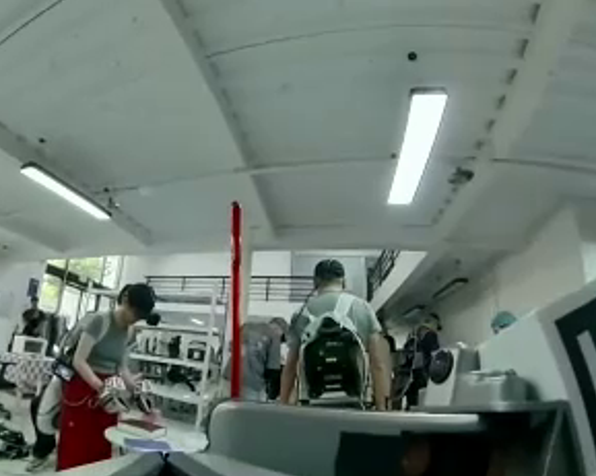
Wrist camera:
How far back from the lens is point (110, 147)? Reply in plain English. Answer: Maybe 2.71 metres.
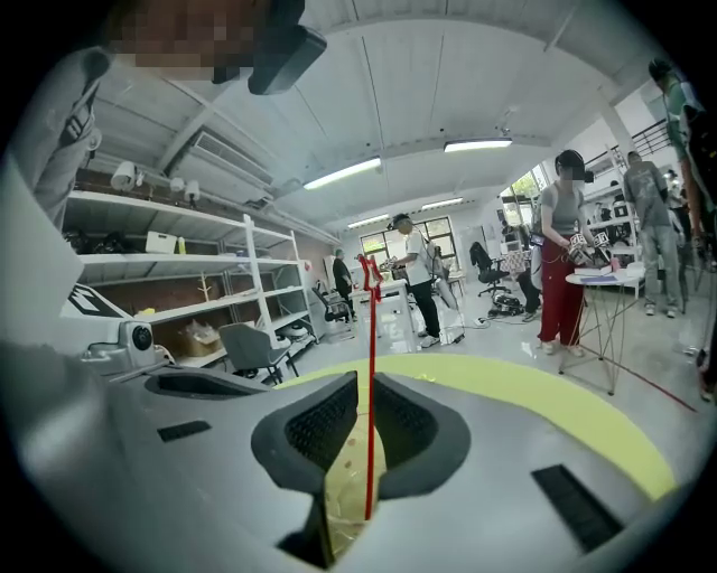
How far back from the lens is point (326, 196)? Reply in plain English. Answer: Maybe 3.10 metres.
